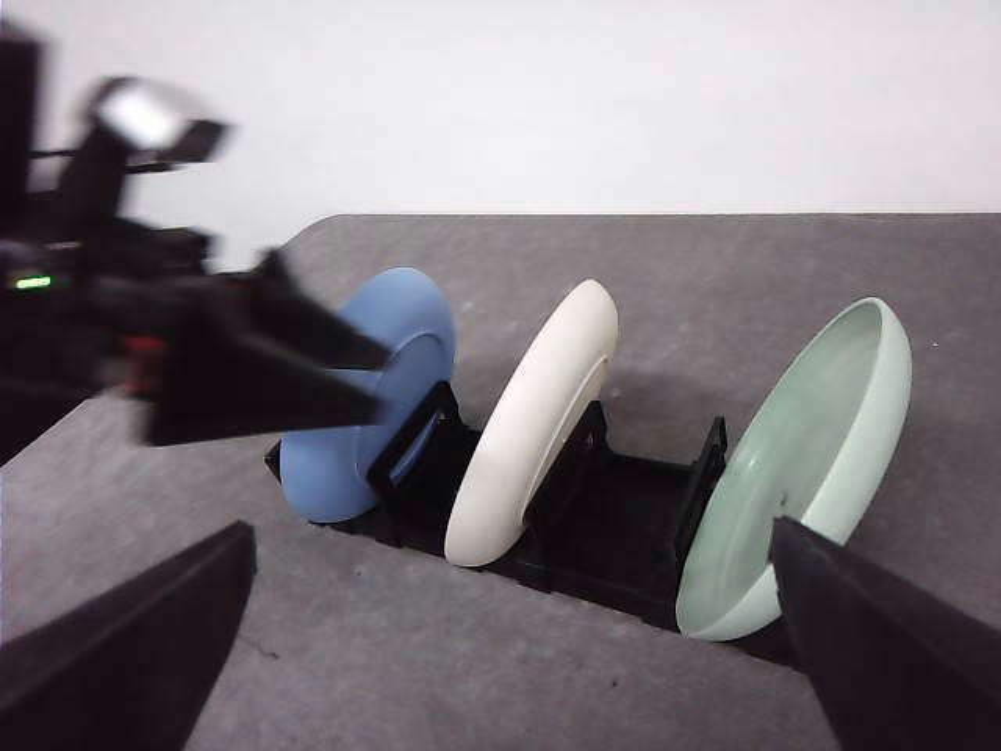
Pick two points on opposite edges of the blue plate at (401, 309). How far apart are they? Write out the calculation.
Physical span: about 19.2 cm
Edges: (316, 520), (425, 275)
Apparent span = sqrt((425 - 316)^2 + (520 - 275)^2) = 268 px
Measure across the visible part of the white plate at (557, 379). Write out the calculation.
Physical span: about 18.1 cm
Edges: (457, 563), (606, 291)
Apparent span = sqrt((606 - 457)^2 + (563 - 291)^2) = 310 px
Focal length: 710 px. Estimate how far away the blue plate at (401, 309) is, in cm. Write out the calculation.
Distance from the camera = focal length * physical span / apparent span = 710 * 19.2 / 268 = 50.9 cm
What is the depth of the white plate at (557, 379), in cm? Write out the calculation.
Distance from the camera = focal length * physical span / apparent span = 710 * 18.1 / 310 = 41.5 cm
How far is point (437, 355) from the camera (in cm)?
54.5
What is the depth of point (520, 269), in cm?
82.1
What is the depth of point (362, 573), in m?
0.536
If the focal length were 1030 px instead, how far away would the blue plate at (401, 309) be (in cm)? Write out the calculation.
Distance from the camera = focal length * physical span / apparent span = 1030 * 19.2 / 268 = 73.8 cm
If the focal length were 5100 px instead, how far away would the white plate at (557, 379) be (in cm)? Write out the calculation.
Distance from the camera = focal length * physical span / apparent span = 5100 * 18.1 / 310 = 297.8 cm
